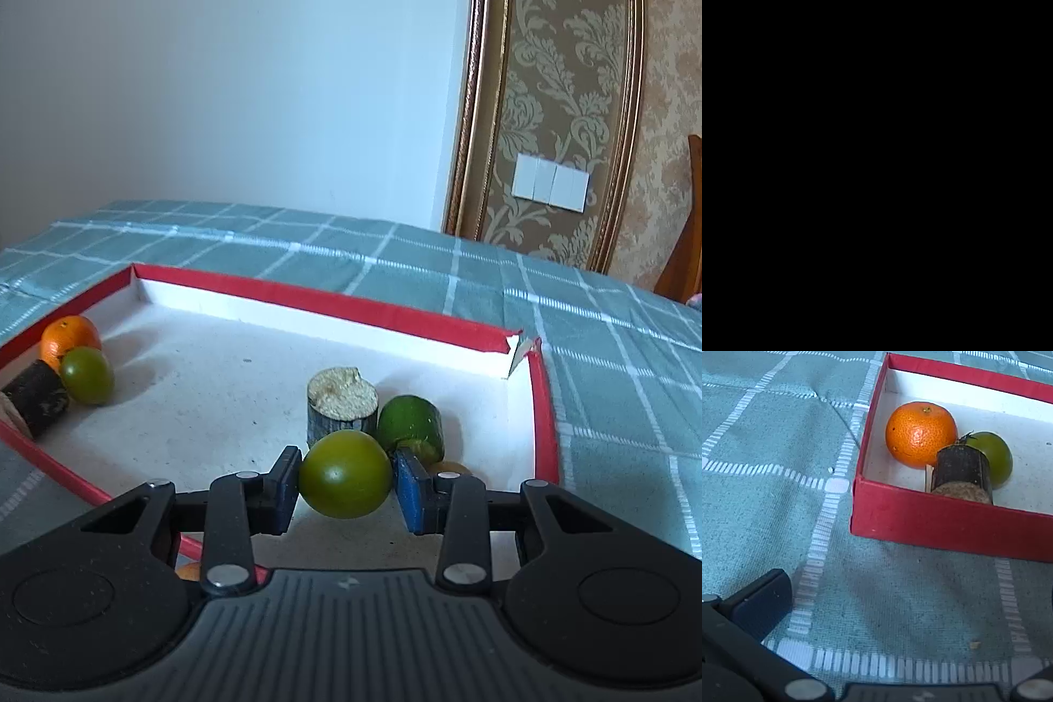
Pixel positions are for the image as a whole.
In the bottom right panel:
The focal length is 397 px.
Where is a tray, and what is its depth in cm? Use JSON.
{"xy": [986, 524], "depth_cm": 18.1}
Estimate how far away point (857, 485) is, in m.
0.169
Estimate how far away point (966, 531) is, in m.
0.184
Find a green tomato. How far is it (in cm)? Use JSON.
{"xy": [993, 458], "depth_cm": 22.1}
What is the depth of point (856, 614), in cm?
15.2
